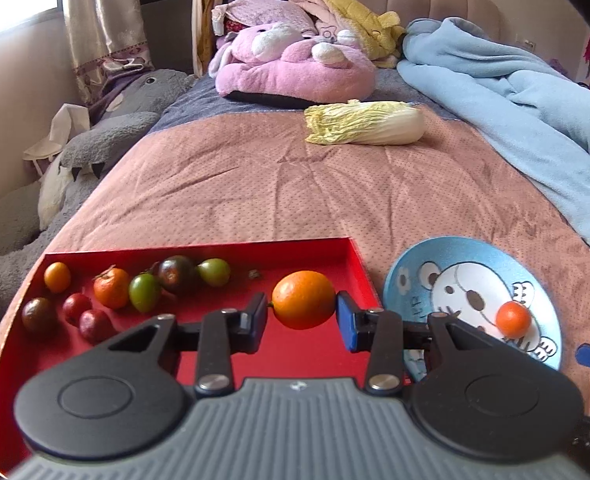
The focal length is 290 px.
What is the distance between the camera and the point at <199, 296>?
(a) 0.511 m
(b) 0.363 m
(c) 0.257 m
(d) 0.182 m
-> (c) 0.257 m
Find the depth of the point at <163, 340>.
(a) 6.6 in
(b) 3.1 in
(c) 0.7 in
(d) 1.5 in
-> (b) 3.1 in
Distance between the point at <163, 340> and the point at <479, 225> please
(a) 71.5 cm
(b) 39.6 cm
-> (b) 39.6 cm
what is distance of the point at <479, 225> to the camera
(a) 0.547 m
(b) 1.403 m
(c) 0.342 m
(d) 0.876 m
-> (c) 0.342 m
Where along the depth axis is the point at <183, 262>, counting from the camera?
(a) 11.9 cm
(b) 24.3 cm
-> (b) 24.3 cm
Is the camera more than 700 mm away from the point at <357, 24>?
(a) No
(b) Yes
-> (b) Yes
